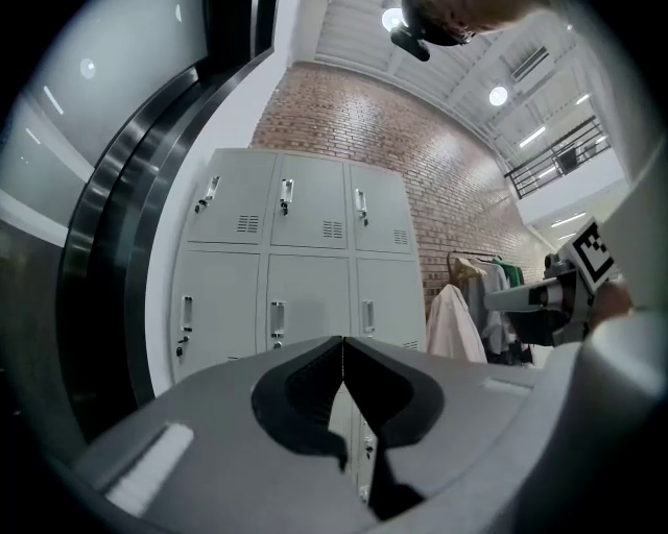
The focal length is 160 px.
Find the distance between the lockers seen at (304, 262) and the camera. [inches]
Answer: 18.8 in.
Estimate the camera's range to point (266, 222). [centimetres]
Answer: 47.3 cm.
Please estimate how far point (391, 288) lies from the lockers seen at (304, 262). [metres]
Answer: 0.314 m.
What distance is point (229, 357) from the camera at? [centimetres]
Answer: 36.0 cm.
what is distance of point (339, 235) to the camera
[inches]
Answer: 20.9 in.
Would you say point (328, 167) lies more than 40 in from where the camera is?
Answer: No.
